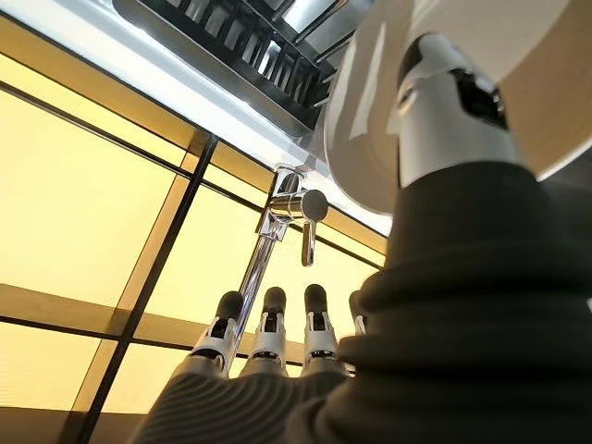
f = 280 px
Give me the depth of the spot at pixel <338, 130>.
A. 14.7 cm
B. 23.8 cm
B
